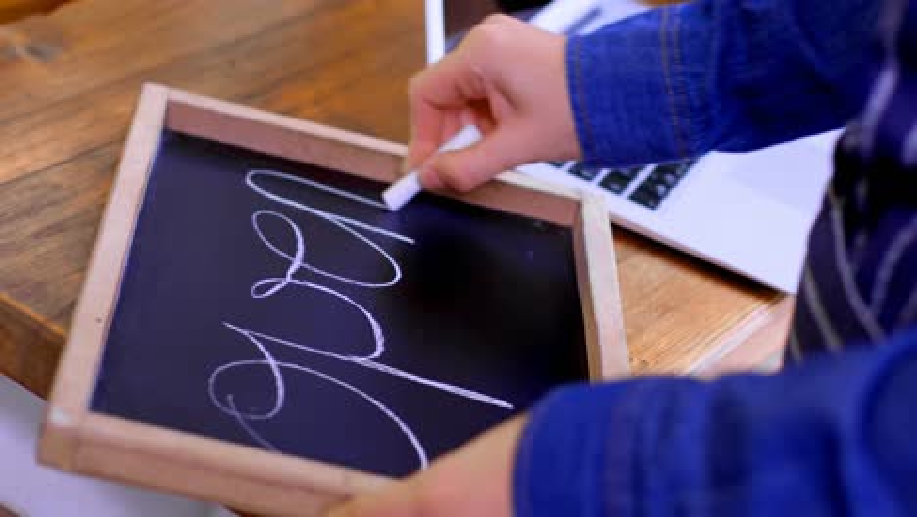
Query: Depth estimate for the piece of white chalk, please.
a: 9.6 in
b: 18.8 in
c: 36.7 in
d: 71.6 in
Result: c
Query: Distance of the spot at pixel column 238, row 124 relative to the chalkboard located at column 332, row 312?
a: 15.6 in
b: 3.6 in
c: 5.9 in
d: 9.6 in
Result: c
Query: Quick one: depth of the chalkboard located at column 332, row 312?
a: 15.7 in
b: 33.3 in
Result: b
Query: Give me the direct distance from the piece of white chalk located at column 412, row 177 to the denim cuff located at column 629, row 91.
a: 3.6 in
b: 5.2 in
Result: b
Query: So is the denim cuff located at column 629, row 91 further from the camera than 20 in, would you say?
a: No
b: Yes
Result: b
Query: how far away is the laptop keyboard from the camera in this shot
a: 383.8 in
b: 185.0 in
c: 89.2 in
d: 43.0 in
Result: d
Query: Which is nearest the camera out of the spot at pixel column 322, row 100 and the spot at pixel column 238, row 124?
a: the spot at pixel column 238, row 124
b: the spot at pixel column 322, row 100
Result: a
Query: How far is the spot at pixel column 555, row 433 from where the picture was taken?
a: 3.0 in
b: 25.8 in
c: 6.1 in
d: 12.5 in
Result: b
